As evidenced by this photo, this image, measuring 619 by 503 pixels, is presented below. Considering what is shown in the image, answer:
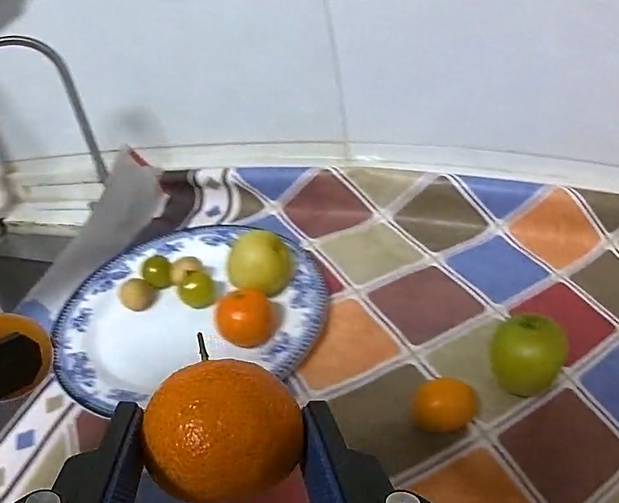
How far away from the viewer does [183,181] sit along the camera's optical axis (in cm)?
48.9

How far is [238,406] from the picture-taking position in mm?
100

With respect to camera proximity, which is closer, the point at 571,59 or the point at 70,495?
the point at 70,495

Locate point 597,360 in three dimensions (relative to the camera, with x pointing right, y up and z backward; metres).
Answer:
(0.205, -0.069, -0.279)

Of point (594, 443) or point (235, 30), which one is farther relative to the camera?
point (235, 30)

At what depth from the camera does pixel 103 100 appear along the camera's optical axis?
491 mm

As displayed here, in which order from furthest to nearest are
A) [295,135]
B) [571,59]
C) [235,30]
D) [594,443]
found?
[295,135]
[235,30]
[571,59]
[594,443]

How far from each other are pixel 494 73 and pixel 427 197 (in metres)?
0.128

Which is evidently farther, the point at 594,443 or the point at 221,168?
the point at 221,168

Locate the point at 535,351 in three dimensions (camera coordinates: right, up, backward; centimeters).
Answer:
(13.2, -5.4, -24.6)

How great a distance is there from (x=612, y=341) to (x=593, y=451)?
96mm

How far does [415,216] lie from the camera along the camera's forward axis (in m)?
0.425

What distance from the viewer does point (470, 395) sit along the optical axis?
0.248m

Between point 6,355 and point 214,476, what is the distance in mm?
86

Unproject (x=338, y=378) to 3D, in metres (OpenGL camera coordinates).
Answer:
(0.020, -0.081, -0.296)

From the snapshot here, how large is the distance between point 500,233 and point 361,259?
132mm

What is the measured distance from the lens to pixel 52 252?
1.658 ft

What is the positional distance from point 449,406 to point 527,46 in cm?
29.4

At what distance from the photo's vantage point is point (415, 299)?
0.349 meters

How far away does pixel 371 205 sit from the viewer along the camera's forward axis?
0.440m

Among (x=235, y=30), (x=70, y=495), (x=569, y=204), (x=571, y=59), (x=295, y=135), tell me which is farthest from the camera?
(x=295, y=135)

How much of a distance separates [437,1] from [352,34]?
82 mm

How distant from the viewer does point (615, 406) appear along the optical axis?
0.247m
